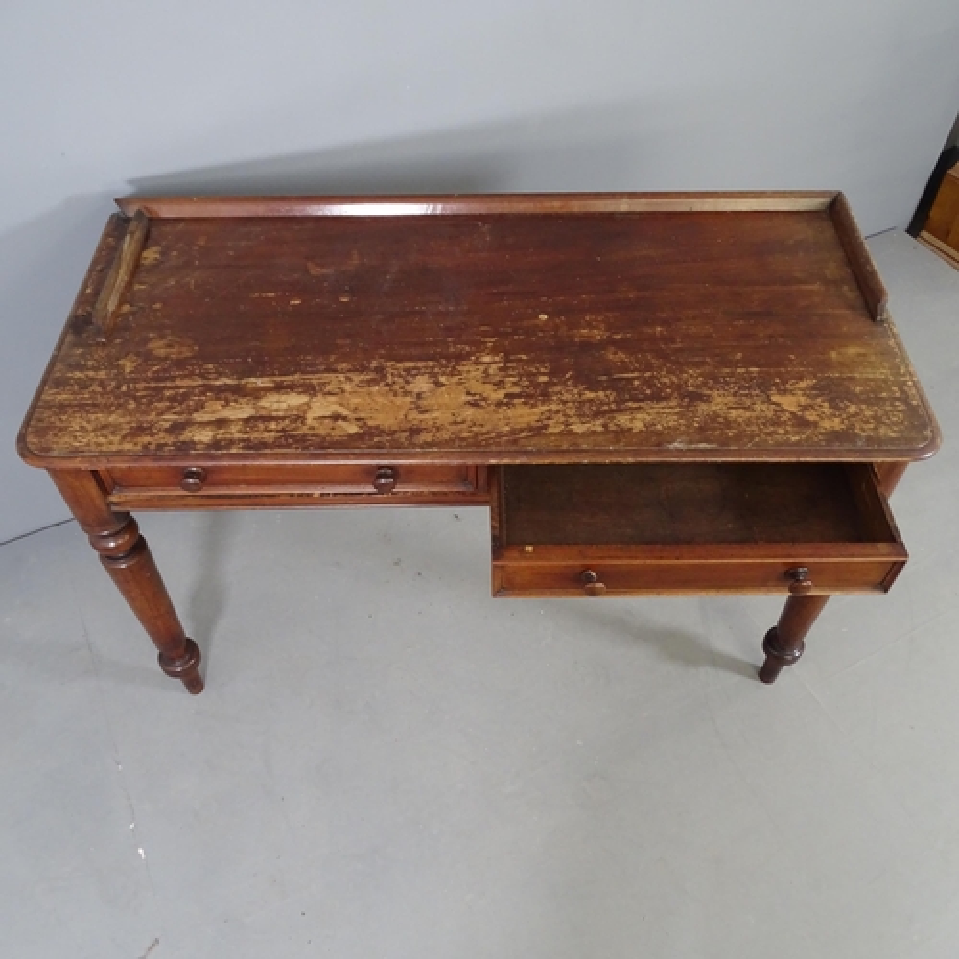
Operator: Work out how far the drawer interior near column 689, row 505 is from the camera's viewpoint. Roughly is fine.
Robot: around 189cm
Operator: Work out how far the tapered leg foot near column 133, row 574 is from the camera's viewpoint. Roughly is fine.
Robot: around 190cm
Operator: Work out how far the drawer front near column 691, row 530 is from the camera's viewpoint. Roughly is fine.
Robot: around 187cm
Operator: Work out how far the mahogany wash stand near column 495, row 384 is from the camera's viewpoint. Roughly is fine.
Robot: around 176cm
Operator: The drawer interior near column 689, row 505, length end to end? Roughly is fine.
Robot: around 54cm
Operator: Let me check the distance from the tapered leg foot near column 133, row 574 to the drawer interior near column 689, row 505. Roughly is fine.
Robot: around 77cm
